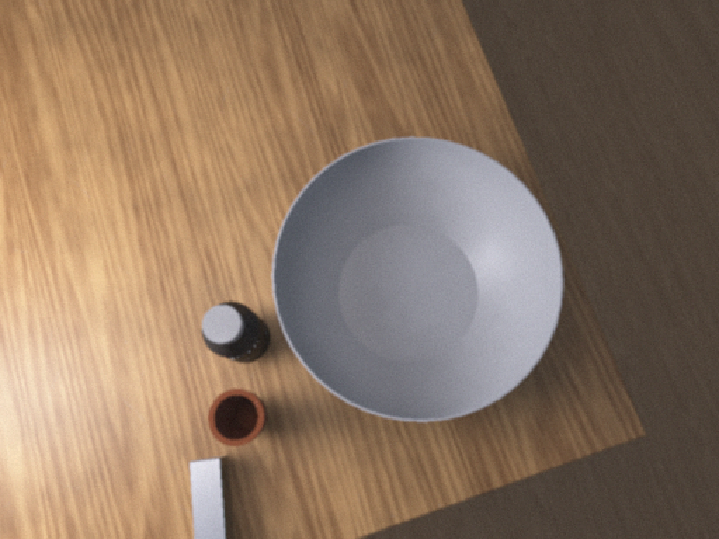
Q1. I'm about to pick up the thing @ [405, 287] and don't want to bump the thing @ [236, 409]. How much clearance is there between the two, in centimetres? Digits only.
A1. 4.7

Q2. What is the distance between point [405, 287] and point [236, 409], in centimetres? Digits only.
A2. 19.3

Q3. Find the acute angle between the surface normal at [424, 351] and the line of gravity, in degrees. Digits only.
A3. 1

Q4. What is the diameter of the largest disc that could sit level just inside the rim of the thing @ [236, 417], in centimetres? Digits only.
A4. 3.6

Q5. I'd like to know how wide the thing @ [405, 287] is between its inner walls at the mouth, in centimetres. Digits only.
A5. 23.5

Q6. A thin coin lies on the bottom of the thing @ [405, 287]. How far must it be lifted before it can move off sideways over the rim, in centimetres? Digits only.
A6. 8.8

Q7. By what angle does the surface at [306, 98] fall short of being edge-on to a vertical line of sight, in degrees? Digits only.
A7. 90

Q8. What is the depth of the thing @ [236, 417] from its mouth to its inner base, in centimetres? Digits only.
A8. 6.0

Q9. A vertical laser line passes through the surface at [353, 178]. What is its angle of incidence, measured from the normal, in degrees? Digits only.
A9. 67

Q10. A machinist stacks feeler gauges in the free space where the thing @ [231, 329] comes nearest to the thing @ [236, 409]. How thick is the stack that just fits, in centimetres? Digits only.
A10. 2.6

